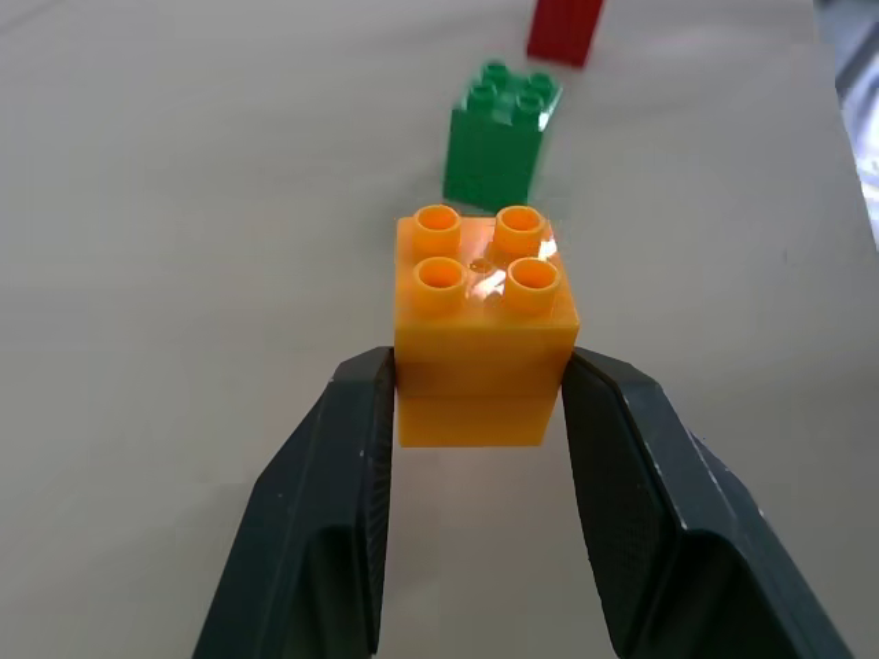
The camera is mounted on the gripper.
### Wider than 0.02 m? I mean the orange-yellow cube at pixel <485, 327>.
Options: No | Yes
Yes

### The orange-yellow cube at pixel <485, 327> length?
Options: 0.071 m | 0.030 m | 0.019 m | 0.046 m
0.046 m

### Find the distance between the orange-yellow cube at pixel <485, 327> and the camera.
Options: 0.184 m | 0.045 m | 0.091 m | 0.022 m
0.091 m

